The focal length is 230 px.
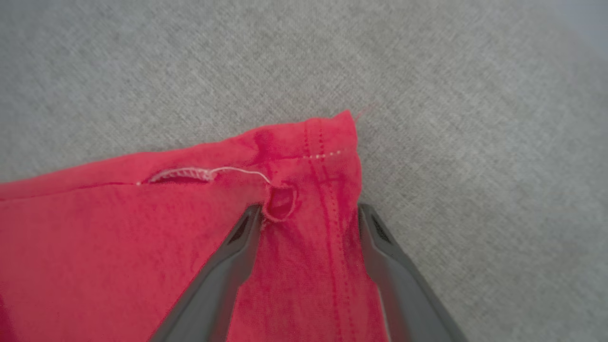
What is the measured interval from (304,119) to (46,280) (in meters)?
0.13

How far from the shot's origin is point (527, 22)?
0.348 feet

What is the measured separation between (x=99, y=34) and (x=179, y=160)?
7.5 centimetres

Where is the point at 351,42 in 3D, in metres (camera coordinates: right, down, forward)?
(0.022, -0.057, 0.104)

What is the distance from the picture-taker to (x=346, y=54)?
10.4 cm

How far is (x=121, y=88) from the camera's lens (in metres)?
0.10

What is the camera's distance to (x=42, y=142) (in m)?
0.11

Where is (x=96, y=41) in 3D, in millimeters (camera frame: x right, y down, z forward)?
(-98, -61, 107)

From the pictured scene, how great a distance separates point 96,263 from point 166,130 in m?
0.06

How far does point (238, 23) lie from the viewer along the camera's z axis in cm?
10.5

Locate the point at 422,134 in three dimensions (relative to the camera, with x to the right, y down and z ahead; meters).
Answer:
(0.052, -0.016, 0.101)

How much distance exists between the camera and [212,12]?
0.11 m

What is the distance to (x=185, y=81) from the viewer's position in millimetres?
104

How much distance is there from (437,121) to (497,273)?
7.0 centimetres

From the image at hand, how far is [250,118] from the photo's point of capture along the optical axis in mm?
102

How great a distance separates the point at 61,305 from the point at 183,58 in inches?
4.84

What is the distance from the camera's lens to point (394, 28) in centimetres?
10.4
